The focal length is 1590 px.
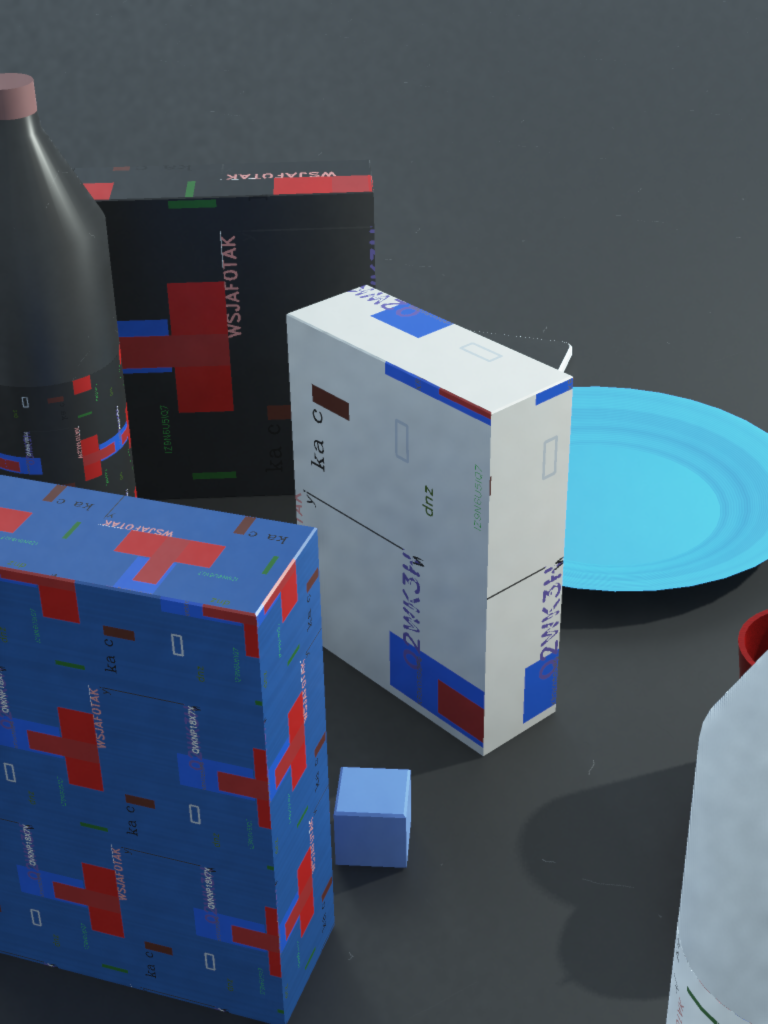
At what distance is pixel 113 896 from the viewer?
2.229 ft

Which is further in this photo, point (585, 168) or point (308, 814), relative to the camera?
point (585, 168)

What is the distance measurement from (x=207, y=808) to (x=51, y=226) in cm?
35.3

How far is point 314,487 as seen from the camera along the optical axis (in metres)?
0.868

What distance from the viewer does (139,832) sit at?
2.142 ft

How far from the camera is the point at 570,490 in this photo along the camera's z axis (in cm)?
106.3

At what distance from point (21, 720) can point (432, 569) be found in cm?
24.7

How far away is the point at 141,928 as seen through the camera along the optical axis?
68.4cm

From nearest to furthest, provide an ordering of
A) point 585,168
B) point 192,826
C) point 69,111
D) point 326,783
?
point 192,826, point 326,783, point 585,168, point 69,111

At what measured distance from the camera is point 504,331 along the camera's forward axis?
1286mm

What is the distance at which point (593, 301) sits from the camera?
1.333 metres

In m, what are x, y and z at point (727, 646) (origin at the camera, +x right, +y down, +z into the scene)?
(0.199, 0.078, 0.918)

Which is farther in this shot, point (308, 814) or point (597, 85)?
point (597, 85)

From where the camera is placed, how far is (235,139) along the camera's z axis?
67.19 inches

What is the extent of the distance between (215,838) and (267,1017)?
3.97 inches

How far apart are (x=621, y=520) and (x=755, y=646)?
0.763 feet

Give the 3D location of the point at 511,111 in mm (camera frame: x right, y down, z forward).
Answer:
(143, -448, 1775)
